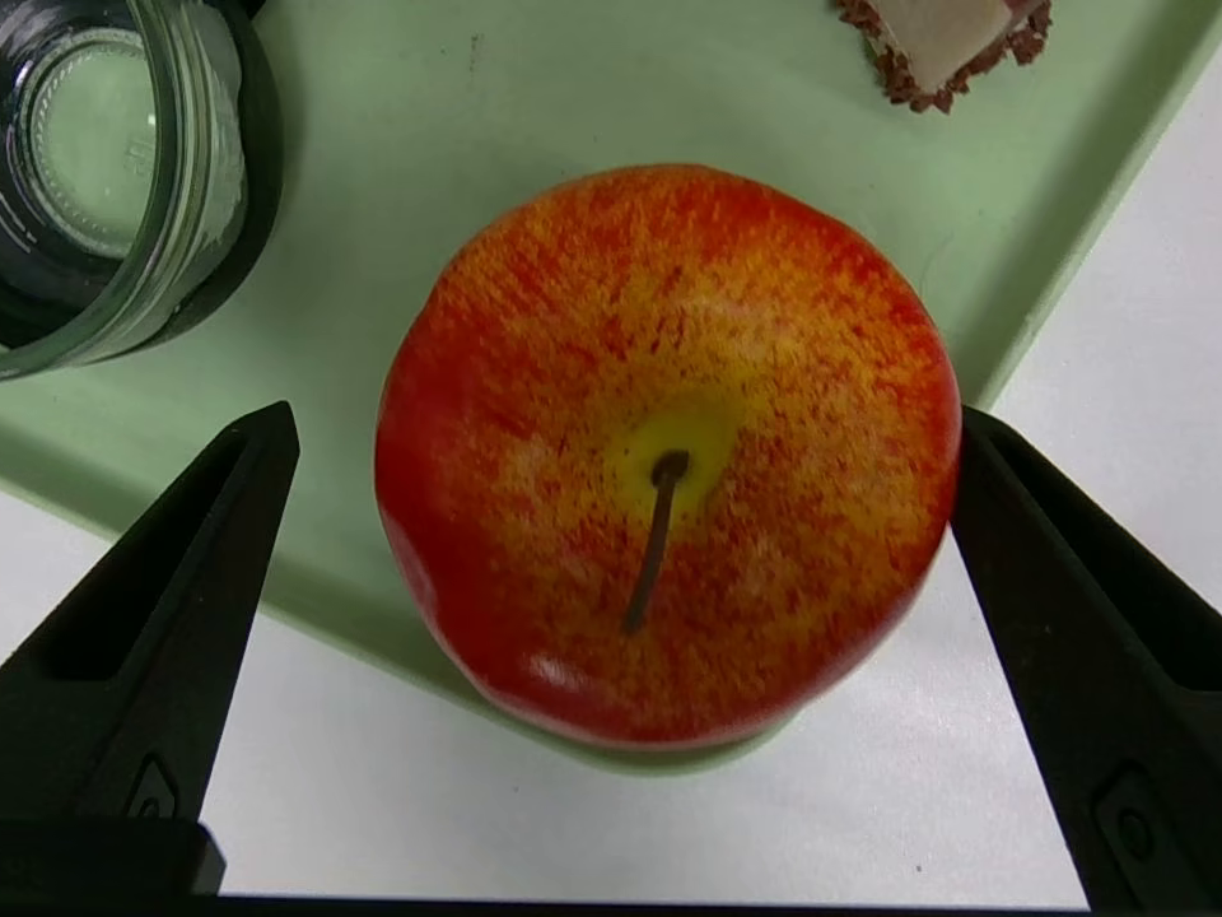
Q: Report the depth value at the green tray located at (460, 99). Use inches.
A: 6.0 in
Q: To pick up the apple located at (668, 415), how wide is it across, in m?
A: 0.069 m
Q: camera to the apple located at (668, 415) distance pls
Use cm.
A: 9.4 cm
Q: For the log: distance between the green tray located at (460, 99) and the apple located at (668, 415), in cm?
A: 8.9 cm
